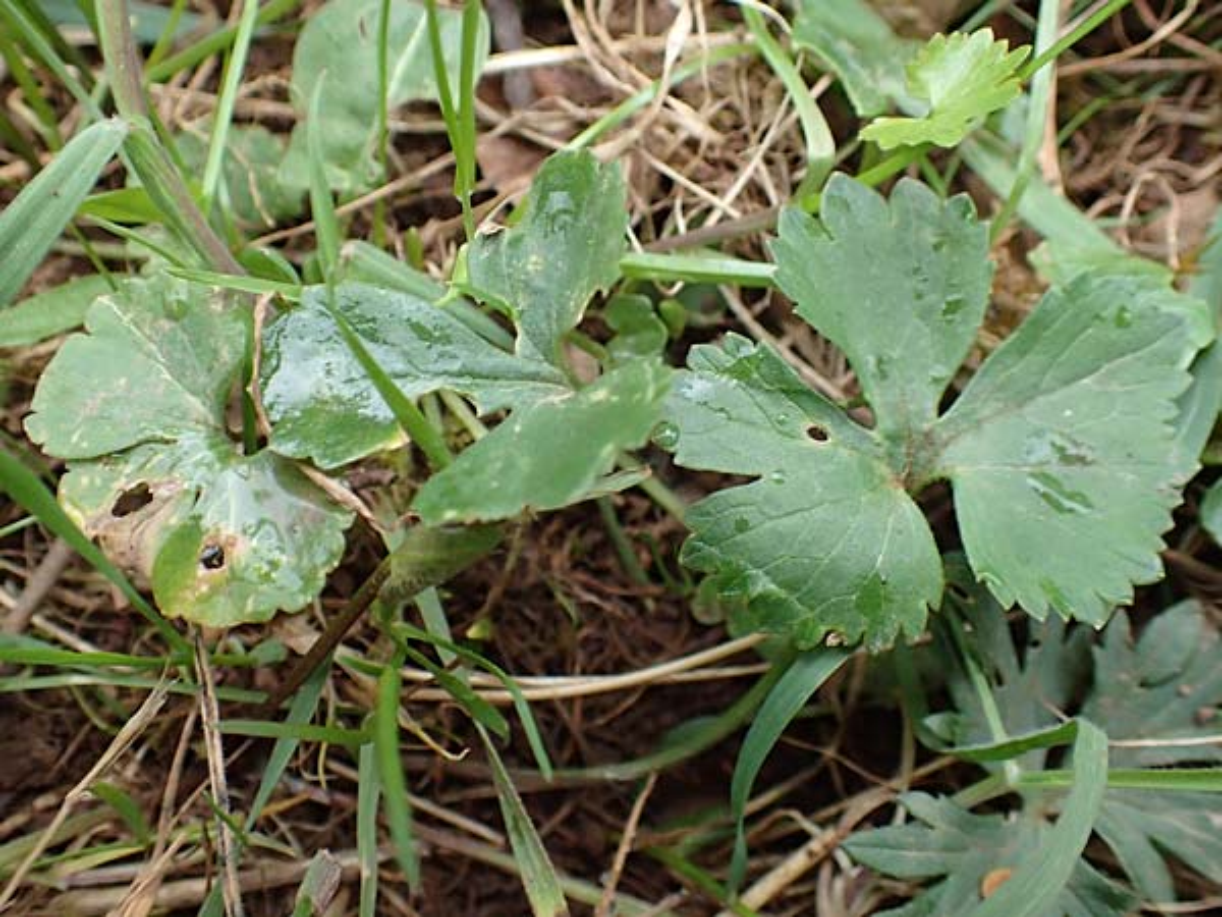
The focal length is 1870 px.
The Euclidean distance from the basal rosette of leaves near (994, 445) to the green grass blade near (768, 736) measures 4.7cm.
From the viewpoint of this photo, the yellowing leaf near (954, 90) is 24.9cm away.
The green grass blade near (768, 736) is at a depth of 23.5cm.
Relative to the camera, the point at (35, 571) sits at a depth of 25.9cm.
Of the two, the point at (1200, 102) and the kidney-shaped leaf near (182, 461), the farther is the point at (1200, 102).
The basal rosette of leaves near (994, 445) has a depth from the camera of 23.9cm.
